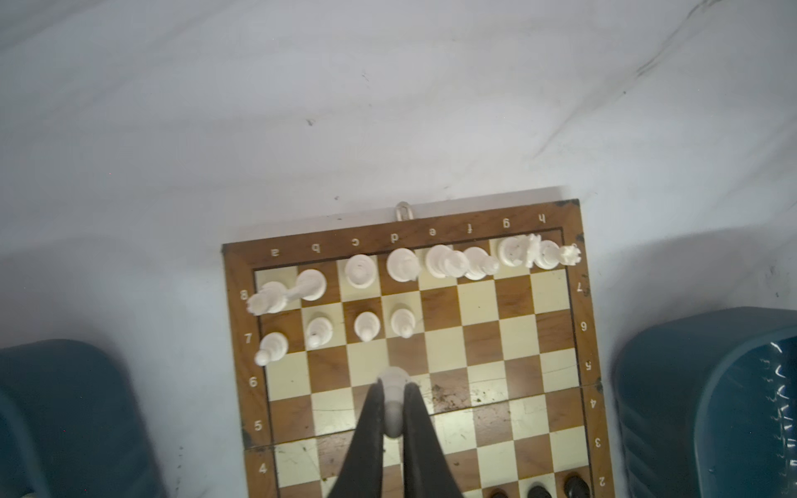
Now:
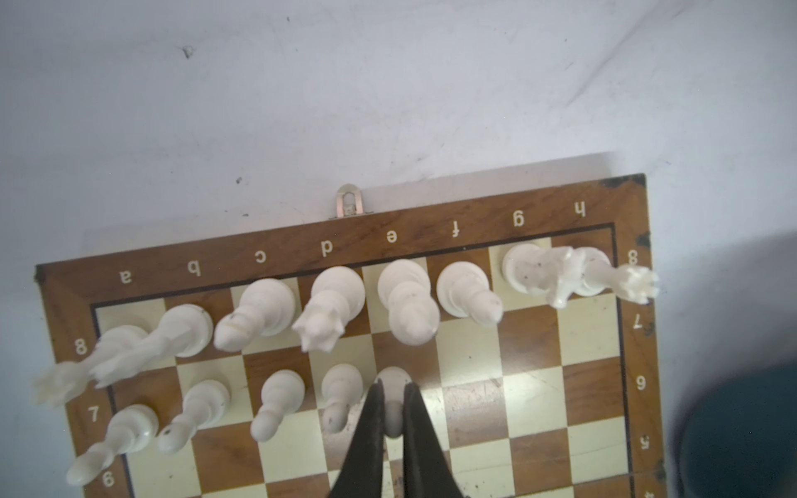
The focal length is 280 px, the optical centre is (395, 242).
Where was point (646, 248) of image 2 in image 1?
[582, 243]
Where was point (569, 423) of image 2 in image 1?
[541, 352]
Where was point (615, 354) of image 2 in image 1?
[567, 307]
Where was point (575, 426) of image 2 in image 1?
[544, 354]
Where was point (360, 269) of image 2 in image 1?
[414, 250]
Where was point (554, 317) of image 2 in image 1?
[529, 283]
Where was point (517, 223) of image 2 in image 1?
[505, 226]
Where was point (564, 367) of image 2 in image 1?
[536, 315]
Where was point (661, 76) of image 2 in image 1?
[589, 142]
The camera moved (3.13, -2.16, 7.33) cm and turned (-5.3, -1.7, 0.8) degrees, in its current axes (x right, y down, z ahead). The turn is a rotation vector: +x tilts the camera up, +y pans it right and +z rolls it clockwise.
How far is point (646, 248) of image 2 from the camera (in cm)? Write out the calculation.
Match in image 1: (582, 243)
Lens distortion: small
Without the rotation = (582, 243) rotated by (5.3, 1.7, -0.8) degrees = (595, 214)
Parallax in x = 595 - 646 = -51 px
Pixels from centre = 595 - 395 = 200 px
Depth = (focal length * move right - pixels from centre * move ahead) / parallax = (280 * 3.13 - 200 * 7.33) / (-51) = (876.4 - 1466) / (-51) = -589.6 / (-51) = 11.6 cm
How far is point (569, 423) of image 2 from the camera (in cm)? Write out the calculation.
Match in image 1: (541, 352)
Lens distortion: small, but non-square pixels can throw off triangulation
Depth by eye: about 11.9 cm
